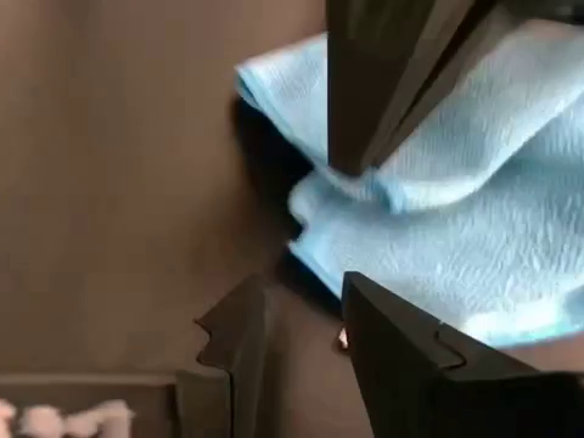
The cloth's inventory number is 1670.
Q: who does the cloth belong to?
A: Can't tell from the photo, nothing in it shows who owns the cloth.
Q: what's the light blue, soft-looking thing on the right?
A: It's a piece of cloth, probably a towel.
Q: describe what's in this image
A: A blurry wrist-camera view of a light blue cloth lying crumpled on a brown surface, with dark gripper parts in front and some pale lumpy things in the bottom-left corner.
Q: Depth reading at the blue cloth at [482, 231]? Reply in plain English.
A: The depth is 148 mm.
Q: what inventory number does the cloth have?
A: It's 1670.
Q: Looking at the image, how far left or right of the fingertips is the blue cloth at [482, 231]? Reply in plain English.
A: 72 mm to the right to line up with the blue cloth at [482, 231].
